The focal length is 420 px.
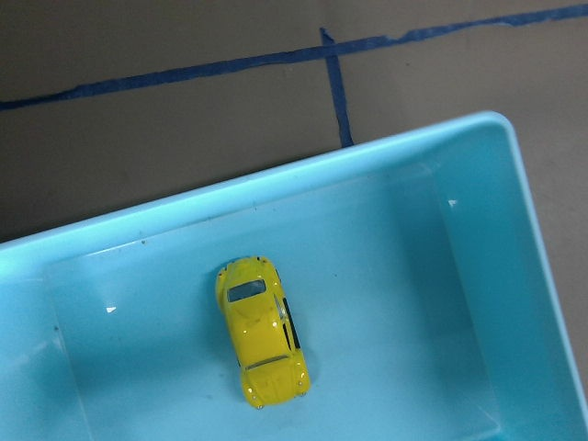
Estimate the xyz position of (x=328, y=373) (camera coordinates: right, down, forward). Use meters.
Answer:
(0.025, 0.118, 0.324)

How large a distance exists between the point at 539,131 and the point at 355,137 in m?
0.147

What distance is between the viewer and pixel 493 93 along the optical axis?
335mm

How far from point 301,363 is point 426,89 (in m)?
0.229

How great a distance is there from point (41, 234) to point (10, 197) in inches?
5.02

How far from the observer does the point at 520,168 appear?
0.787 feet

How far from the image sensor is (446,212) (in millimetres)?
325

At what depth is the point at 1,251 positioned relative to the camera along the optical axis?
0.219 metres

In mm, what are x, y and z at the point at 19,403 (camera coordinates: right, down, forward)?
(-172, 116, 264)

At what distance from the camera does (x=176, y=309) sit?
321mm

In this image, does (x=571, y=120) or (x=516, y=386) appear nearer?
(x=516, y=386)

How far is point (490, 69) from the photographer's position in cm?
33.6

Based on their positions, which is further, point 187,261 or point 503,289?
point 187,261

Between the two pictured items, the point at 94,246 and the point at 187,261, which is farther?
the point at 187,261

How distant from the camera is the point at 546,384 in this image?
0.271 metres

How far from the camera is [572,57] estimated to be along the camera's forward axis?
33.9 cm

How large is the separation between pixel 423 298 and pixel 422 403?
0.267 feet

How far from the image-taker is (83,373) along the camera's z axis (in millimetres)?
318

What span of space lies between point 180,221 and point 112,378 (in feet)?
0.435

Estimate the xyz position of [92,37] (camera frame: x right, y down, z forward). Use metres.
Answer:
(-0.155, -0.139, 0.324)

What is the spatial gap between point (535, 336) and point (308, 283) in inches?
6.10
